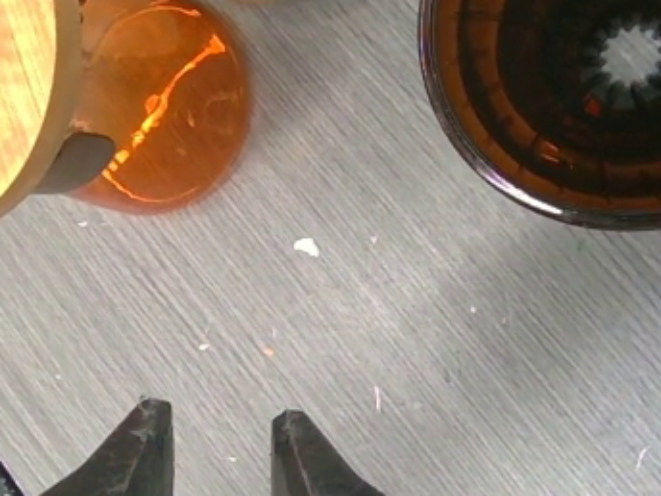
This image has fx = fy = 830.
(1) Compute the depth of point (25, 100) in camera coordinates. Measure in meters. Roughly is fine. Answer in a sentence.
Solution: Looking through the camera, point (25, 100) is about 0.20 m away.
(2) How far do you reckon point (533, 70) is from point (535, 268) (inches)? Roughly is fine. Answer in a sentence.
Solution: The distance from point (533, 70) to point (535, 268) is 3 in.
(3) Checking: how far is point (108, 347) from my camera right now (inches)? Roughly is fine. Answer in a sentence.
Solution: In this image, the depth of point (108, 347) is roughly 14 in.
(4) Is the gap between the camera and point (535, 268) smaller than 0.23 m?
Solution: No
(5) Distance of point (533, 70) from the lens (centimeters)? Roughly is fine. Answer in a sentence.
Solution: The depth of point (533, 70) is 28 cm.
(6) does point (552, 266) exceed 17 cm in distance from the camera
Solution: Yes
